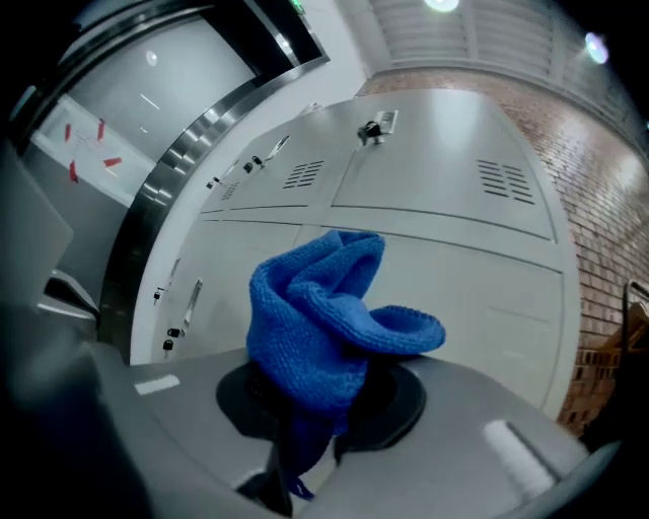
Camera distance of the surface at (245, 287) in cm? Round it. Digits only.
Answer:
20
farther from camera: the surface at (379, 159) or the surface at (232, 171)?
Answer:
surface at (232, 171)
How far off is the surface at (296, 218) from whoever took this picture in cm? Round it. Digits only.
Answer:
21
